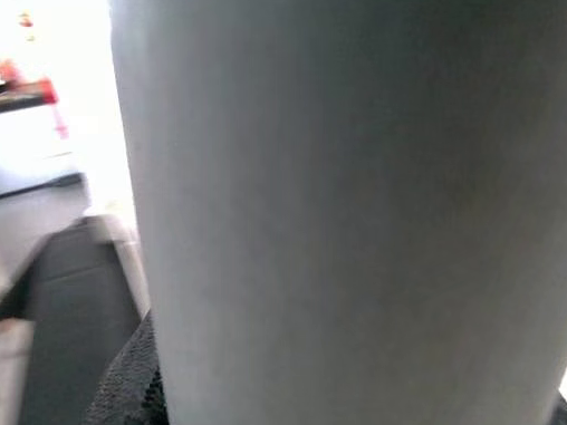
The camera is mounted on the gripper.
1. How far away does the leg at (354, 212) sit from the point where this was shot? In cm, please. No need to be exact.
4
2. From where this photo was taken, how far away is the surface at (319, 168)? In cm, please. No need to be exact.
4
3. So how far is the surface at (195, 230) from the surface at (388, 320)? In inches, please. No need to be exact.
1
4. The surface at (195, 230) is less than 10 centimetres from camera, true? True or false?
true
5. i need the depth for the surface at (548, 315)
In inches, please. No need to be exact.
2
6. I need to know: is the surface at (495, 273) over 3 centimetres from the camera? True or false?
true
